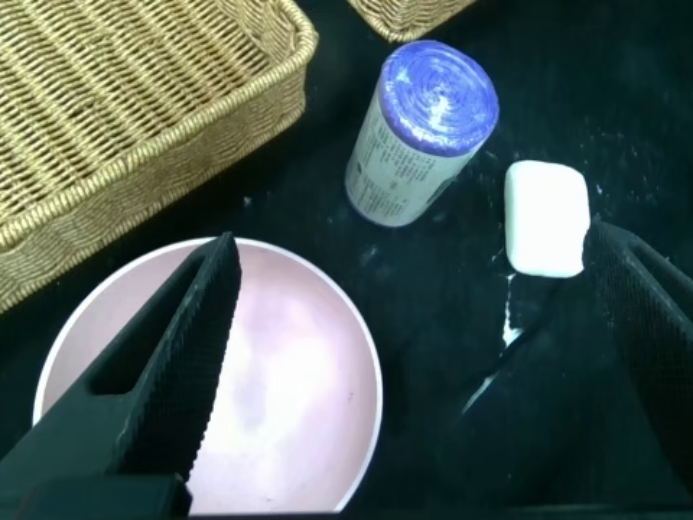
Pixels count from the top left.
Measured in 3D, the distance from the spot at pixel (247,408) to the spot at pixel (677,130) is 16.9 in.
The depth at the spot at pixel (677,130) is 15.8 in.
Out of the spot at pixel (378,273) and the spot at pixel (340,344), closest to the camera is the spot at pixel (340,344).
Comparing how far the spot at pixel (247,408) and the spot at pixel (110,471) are from the camera, the nearer is the spot at pixel (110,471).
The distance between the camera and the spot at pixel (18,145) comes out to 11.6 in.
Looking through the camera, the spot at pixel (682,150) is about 15.6 in away.
